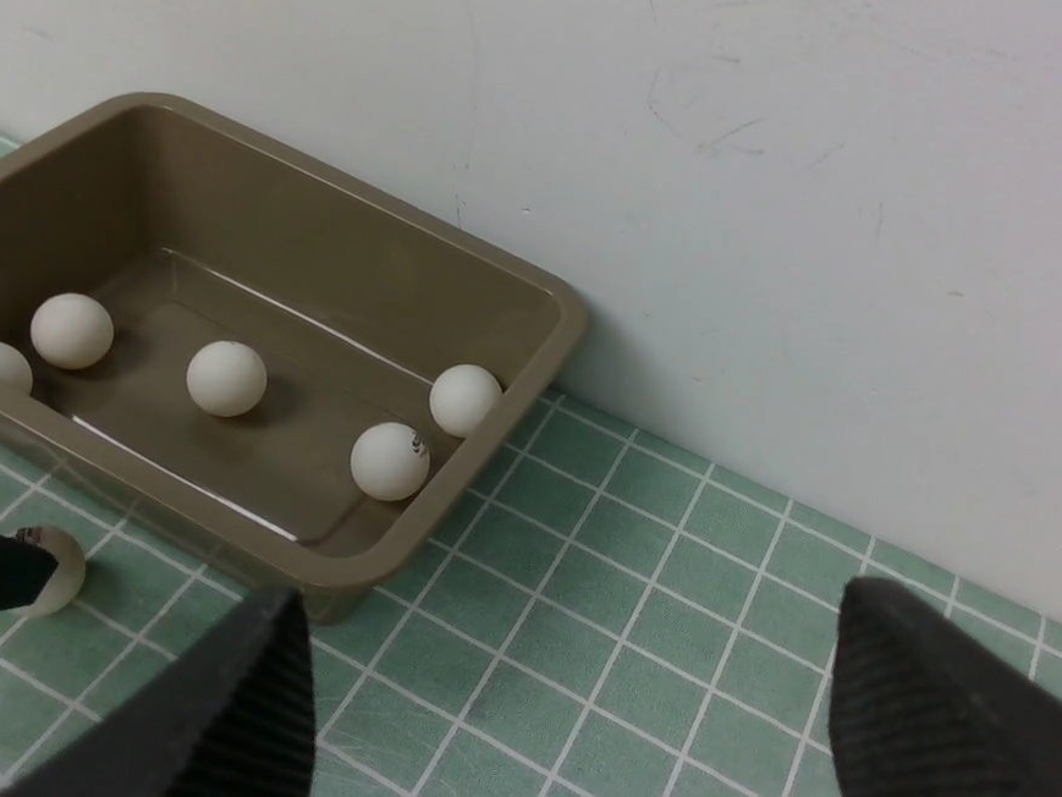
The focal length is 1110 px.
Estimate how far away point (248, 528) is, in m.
0.444
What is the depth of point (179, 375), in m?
0.609
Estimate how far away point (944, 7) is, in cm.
43.3
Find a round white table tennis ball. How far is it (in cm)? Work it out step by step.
Location: (388, 450)
Opposite edges: (351, 461), (429, 461)
Size in the image = 429 - 351 = 78 px
Physical size: about 3.9 cm
Distance = focal length * physical size / size in the image = 1110 * 3.9 / 78 = 55.5 cm
